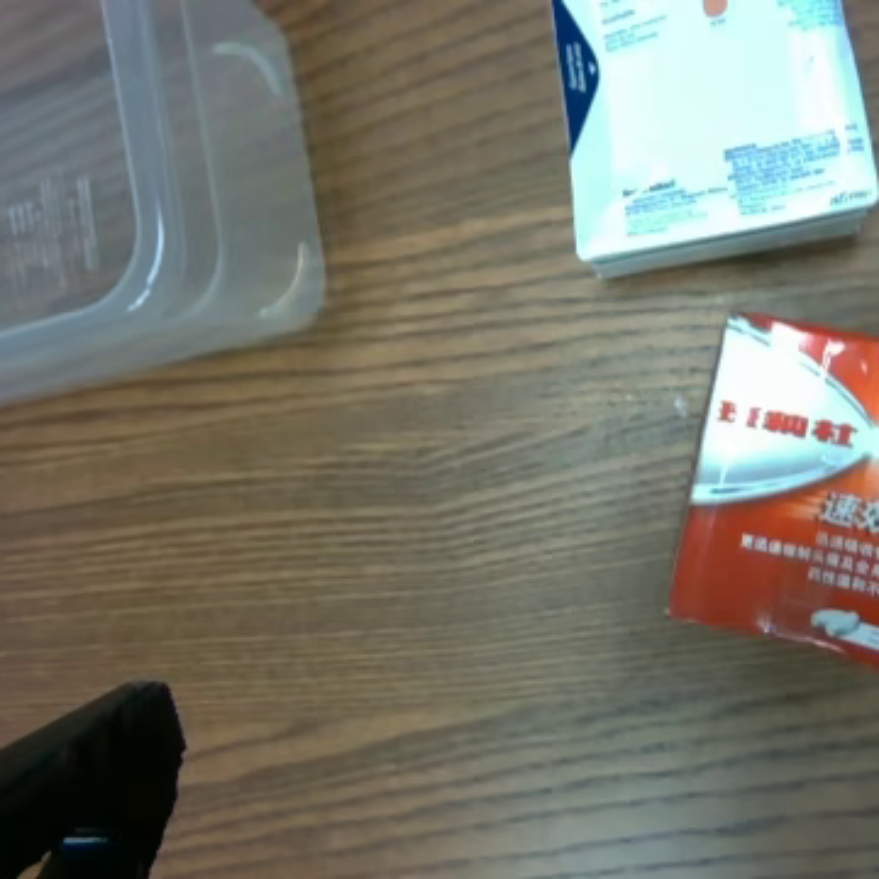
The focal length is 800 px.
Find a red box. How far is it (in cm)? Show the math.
Pixel: (848, 413)
Endpoints: (794, 640), (862, 337)
Apparent span = sqrt((862 - 794)^2 + (640 - 337)^2) = 311 px
Actual span ≈ 8.3 cm
Depth = focal length * actual span / apparent span = 800 * 8.3 / 311 = 21.4 cm
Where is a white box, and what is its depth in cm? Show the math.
Pixel: (723, 167)
Endpoints: (569, 139), (863, 110)
Apparent span = sqrt((863 - 569)^2 + (139 - 110)^2) = 295 px
Actual span ≈ 7.6 cm
Depth = focal length * actual span / apparent span = 800 * 7.6 / 295 = 20.6 cm
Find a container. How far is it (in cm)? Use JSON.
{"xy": [45, 220], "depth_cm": 30.6}
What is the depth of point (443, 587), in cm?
27.2
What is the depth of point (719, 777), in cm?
25.2
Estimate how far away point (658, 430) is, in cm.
25.3
